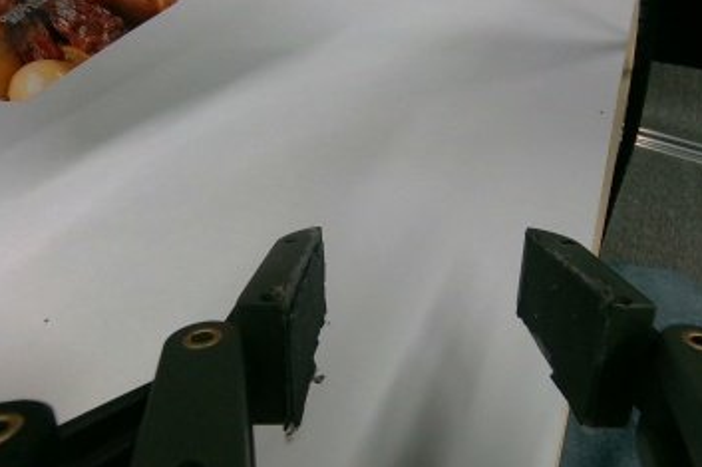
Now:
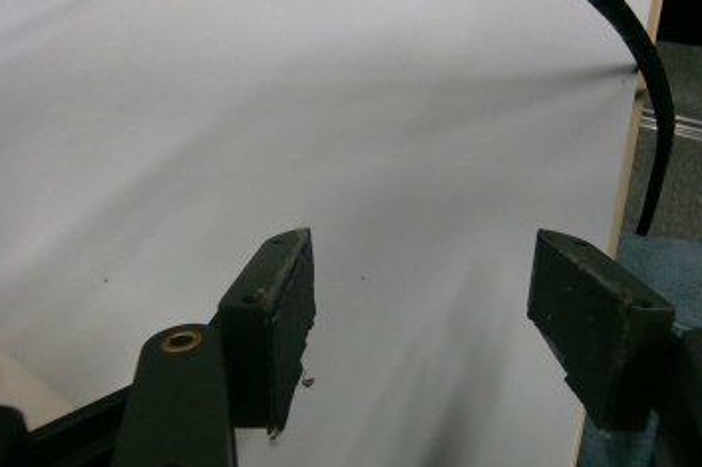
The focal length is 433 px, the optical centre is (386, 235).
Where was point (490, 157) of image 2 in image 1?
[464, 191]
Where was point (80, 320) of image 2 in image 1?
[10, 370]
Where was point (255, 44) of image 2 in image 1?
[224, 57]
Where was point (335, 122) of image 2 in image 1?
[304, 147]
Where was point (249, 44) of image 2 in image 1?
[217, 57]
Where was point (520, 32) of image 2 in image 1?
[498, 56]
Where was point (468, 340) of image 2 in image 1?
[435, 396]
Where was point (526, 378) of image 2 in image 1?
[495, 440]
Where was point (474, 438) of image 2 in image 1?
out of view
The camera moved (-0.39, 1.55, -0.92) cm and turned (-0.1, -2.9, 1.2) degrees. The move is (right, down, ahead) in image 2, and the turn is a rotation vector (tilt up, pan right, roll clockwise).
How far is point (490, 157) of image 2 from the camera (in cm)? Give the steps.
Same point in image 1: (464, 191)
Lens distortion: small
Without the rotation = (464, 191) rotated by (0.1, 2.9, -1.2) degrees = (486, 188)
Shift in y = 188 - 157 = 31 px
Pixels from centre = 188 - 235 = -47 px
Depth = (focal length · move down - pixels from centre · move ahead) / shift = (433 · 1.55 - (-47) · (-0.92)) / 31 = (671.15 - 43.24) / 31 = 627.91 / 31 = 20.3 cm
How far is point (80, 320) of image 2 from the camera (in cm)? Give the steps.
Same point in image 1: (10, 370)
Lens distortion: small
Without the rotation = (10, 370) rotated by (0.1, 2.9, -1.2) degrees = (50, 371)
Shift in y = 371 - 320 = 51 px
Pixels from centre = 371 - 235 = 136 px
Depth = (focal length · move down - pixels from centre · move ahead) / shift = (433 · 1.55 - 136 · (-0.92)) / 51 = (671.15 - (-125.12)) / 51 = 796.27 / 51 = 15.6 cm
